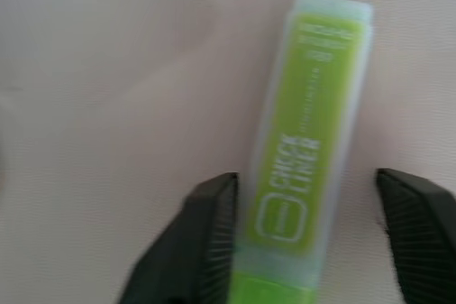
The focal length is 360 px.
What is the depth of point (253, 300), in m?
0.089
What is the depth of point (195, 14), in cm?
11.0
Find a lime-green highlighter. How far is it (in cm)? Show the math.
Position in the image: (289, 188)
Opposite edges: (247, 176), (337, 195)
Size in pixels = √((337 − 247)² + (195 − 176)²) = 92 px
Physical size ≈ 2.4 cm
Distance from the camera = focal length × physical size ÷ size in pixels = 360 × 2.4 ÷ 92 = 9.4 cm
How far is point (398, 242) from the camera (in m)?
0.084
